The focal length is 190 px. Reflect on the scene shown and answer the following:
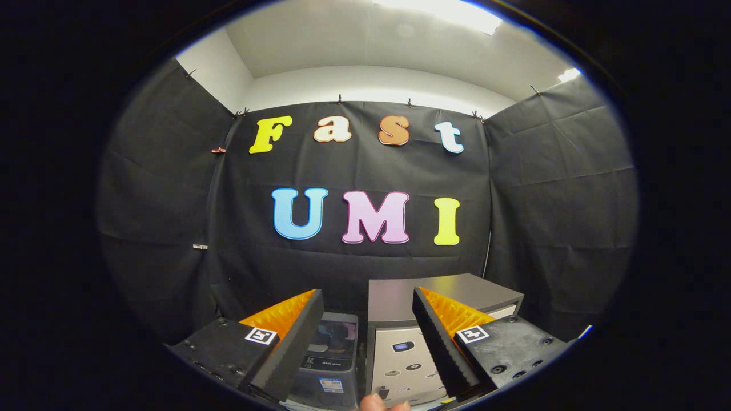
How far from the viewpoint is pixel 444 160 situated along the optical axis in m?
1.110

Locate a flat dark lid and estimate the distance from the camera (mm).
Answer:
(400,294), 481 mm

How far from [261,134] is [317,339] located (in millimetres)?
1418

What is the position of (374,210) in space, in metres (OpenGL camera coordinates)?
(0.018, 0.018, -1.026)

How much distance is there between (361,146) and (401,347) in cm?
113.8

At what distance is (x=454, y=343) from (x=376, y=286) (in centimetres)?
52.3

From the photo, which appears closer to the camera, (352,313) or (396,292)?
(396,292)

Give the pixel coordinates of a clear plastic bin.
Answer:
[332, 359]

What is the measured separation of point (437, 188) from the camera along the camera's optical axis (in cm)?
108.4

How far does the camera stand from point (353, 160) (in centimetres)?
107.2

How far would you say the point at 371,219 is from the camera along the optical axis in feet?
3.325

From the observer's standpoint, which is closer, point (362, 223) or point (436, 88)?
point (362, 223)

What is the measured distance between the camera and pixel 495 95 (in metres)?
1.273

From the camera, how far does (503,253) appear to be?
36.67 inches

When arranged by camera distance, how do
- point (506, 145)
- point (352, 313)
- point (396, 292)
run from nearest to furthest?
point (396, 292)
point (352, 313)
point (506, 145)

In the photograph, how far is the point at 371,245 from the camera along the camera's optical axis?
3.225 ft

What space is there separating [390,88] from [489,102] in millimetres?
1003

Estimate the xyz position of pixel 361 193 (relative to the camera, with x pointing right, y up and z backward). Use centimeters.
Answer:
(-5.2, 12.4, -103.9)

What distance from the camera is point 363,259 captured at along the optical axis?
3.152ft
